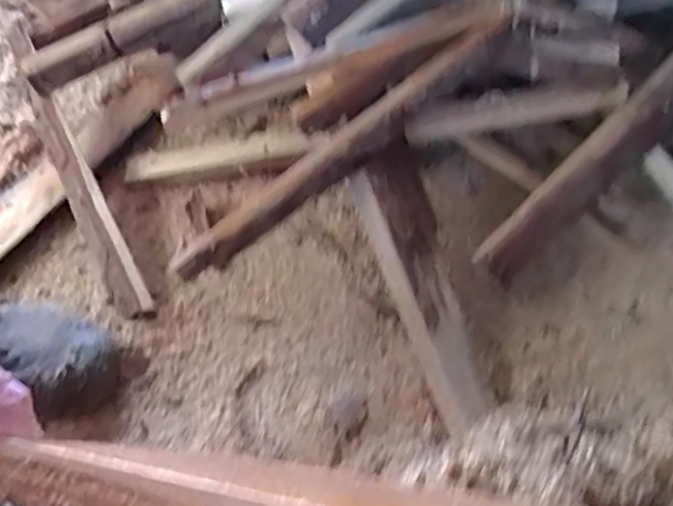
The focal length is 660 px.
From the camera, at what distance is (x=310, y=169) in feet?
1.825

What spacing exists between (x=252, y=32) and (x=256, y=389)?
0.323 m

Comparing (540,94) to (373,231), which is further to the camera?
(540,94)

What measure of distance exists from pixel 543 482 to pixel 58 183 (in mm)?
534

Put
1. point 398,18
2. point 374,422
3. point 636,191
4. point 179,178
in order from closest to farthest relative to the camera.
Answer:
1. point 374,422
2. point 398,18
3. point 636,191
4. point 179,178

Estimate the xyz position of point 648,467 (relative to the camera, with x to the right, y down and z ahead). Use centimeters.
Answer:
(22.0, 15.0, 46.2)

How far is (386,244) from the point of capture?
1.768 ft

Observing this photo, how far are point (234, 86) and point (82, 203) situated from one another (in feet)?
0.668

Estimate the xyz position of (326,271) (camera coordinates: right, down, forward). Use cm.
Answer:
(-0.9, 1.7, 60.7)

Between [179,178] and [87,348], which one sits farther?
[179,178]

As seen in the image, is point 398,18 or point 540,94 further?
point 540,94

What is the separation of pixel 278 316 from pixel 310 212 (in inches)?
4.78

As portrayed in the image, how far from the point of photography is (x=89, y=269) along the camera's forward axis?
2.029 feet

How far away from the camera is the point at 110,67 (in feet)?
2.586

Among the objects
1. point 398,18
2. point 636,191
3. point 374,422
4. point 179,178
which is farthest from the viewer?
point 179,178

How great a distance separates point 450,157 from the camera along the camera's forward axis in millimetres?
712

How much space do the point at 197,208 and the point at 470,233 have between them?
26.3cm

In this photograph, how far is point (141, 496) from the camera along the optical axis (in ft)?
1.215

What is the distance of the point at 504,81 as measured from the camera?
0.622 metres

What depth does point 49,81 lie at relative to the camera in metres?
0.669

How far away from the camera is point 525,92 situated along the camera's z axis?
619mm

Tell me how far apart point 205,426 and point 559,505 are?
26.6 centimetres

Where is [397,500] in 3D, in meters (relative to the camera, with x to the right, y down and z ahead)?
(0.038, 0.154, 0.409)
